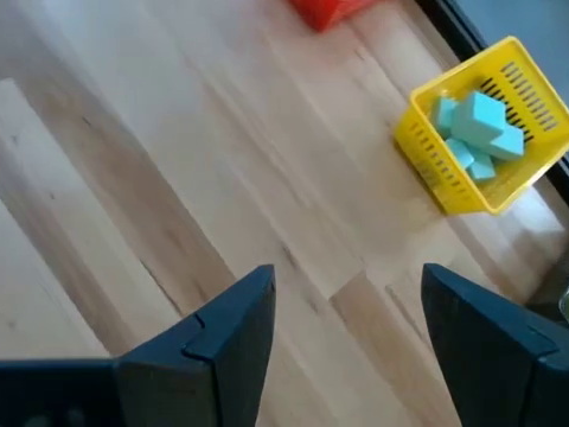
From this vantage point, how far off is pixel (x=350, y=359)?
0.275m

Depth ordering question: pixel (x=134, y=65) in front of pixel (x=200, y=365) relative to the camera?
no

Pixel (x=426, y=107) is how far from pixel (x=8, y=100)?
0.318m

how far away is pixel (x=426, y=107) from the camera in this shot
0.338m

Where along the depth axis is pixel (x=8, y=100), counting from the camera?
0.268m

